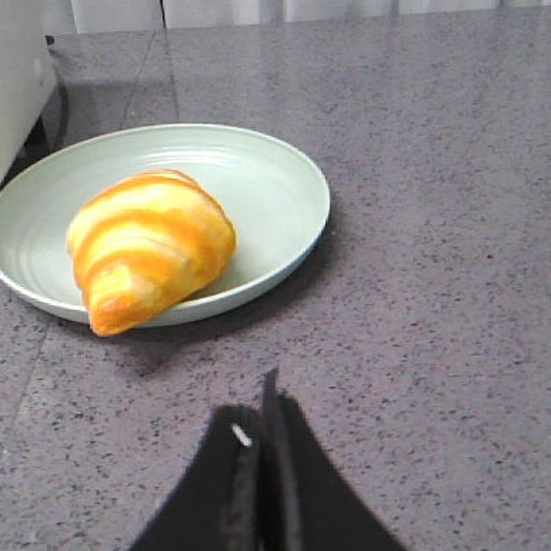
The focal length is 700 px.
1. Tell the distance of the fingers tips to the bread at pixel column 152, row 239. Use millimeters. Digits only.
208
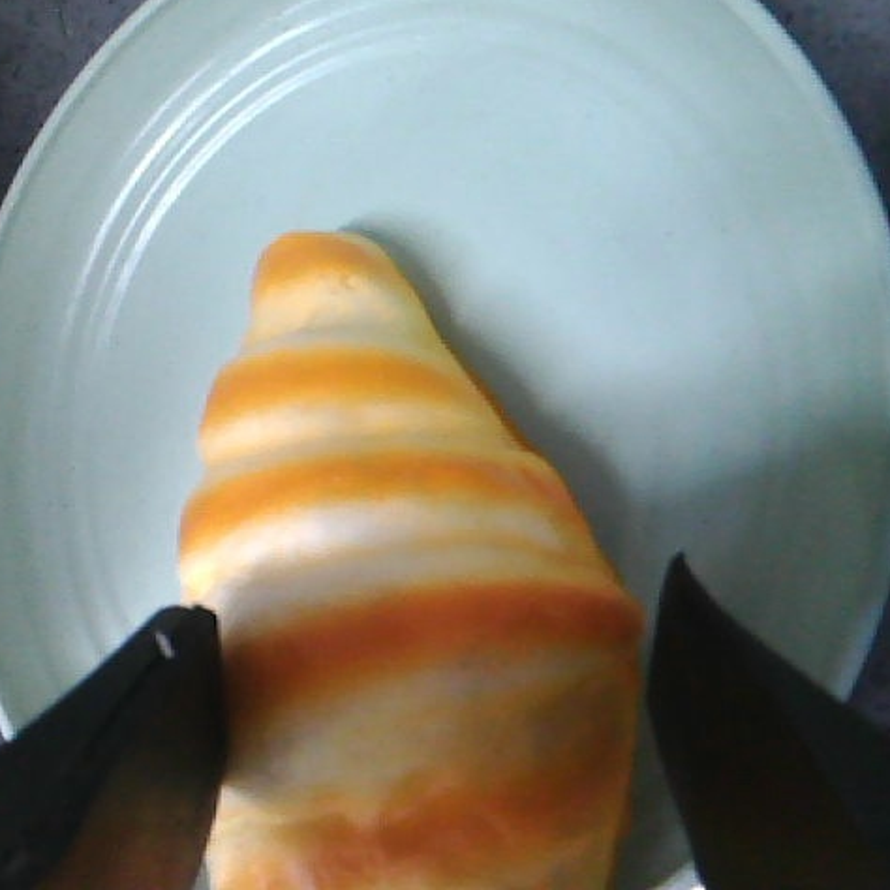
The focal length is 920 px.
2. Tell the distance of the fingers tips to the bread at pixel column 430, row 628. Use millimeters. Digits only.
6
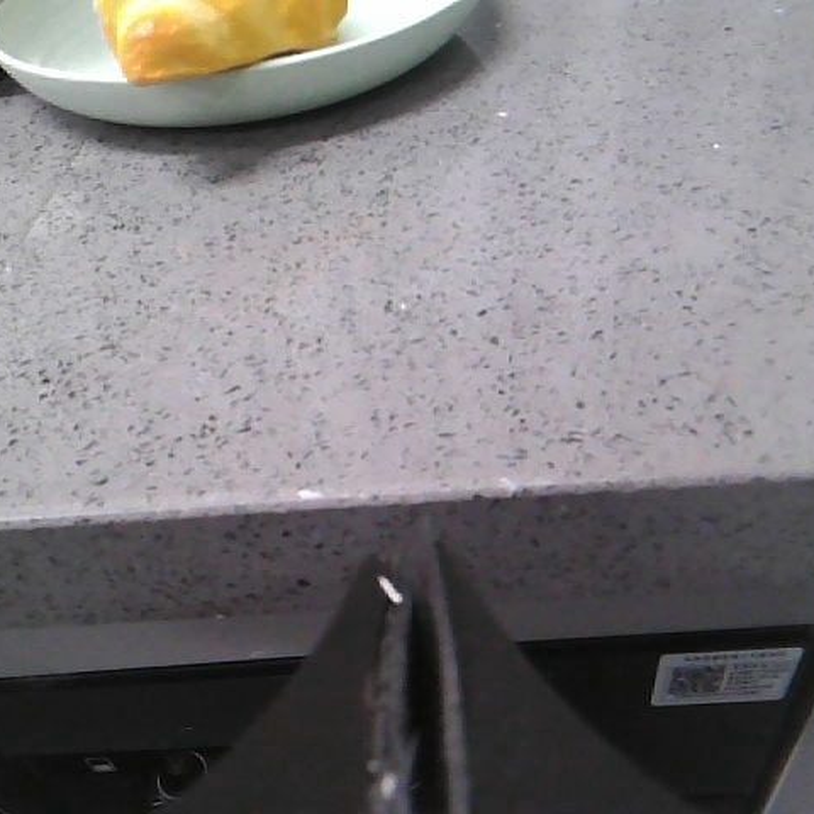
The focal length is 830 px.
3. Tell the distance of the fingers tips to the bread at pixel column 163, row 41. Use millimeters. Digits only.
182
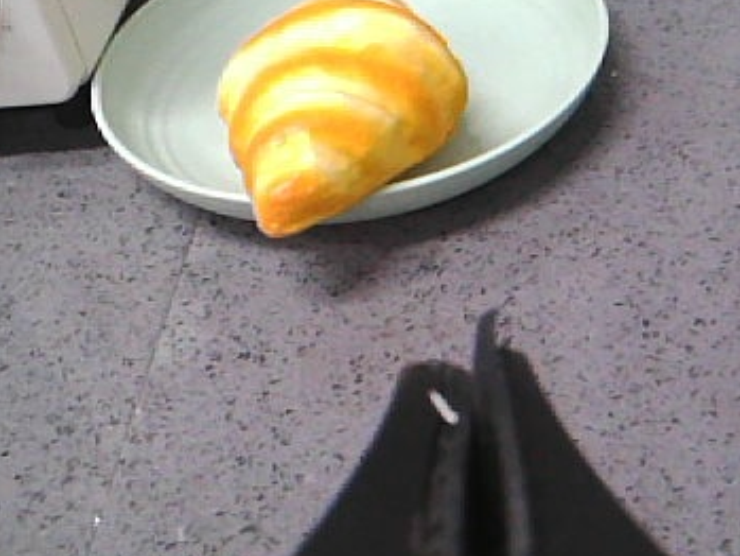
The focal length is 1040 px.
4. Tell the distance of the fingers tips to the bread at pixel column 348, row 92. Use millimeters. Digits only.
208
